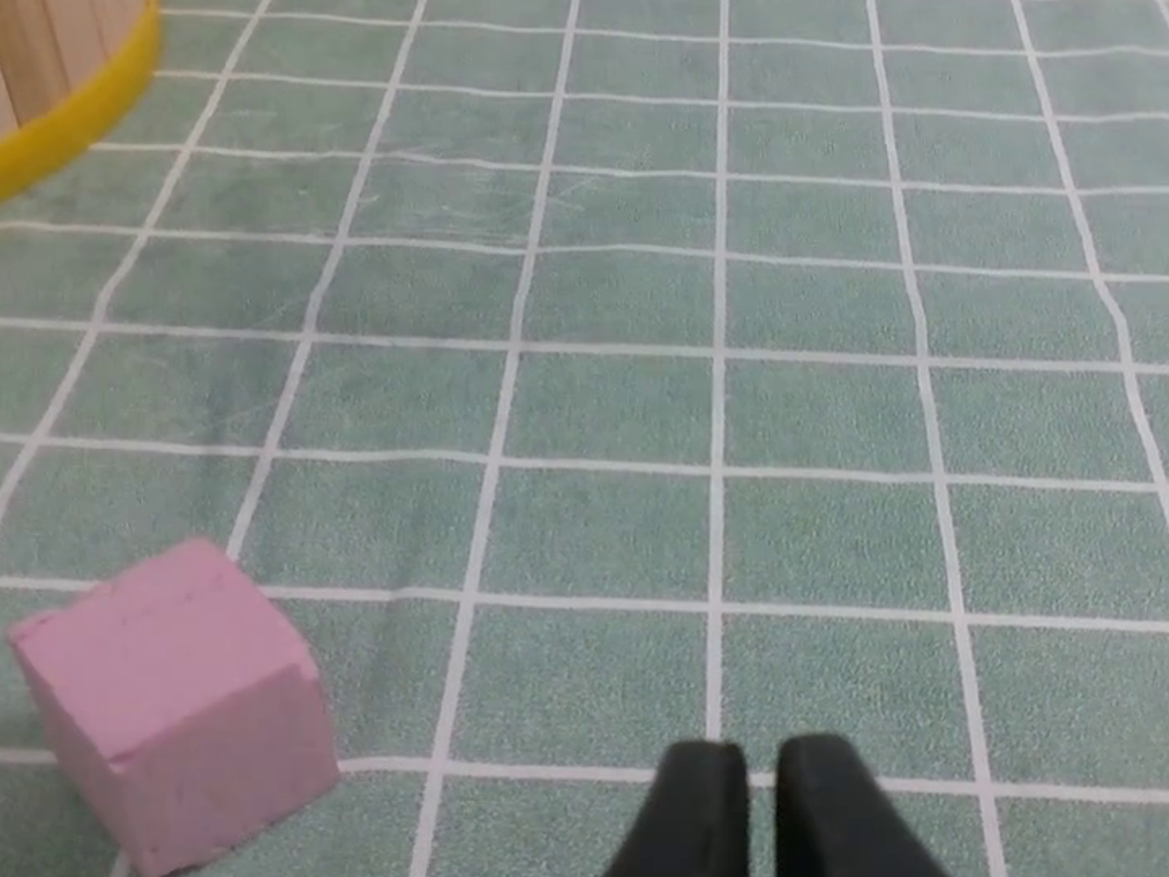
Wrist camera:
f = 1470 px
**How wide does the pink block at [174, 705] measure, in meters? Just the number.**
0.044

